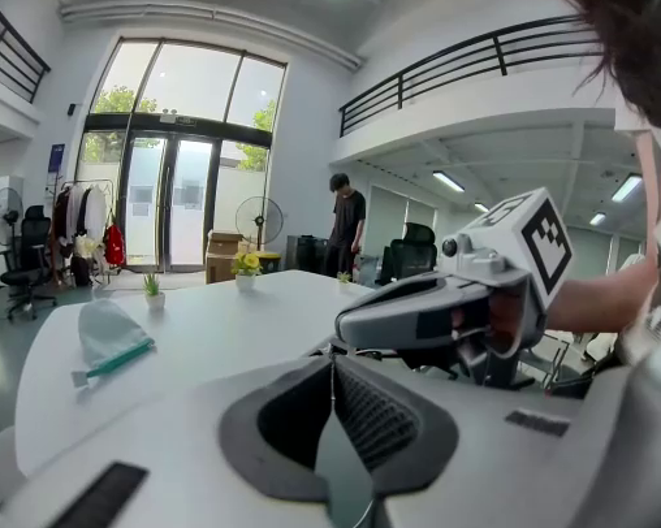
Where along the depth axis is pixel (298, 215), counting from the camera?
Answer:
Approximately 3.611 m.
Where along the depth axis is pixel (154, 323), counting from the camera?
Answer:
Approximately 0.406 m.
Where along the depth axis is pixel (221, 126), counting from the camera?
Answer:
Approximately 2.732 m.
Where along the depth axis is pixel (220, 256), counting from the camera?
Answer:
Approximately 2.596 m.
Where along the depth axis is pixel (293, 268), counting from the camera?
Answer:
Approximately 3.220 m.
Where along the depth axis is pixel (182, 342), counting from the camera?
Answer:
Approximately 0.367 m.
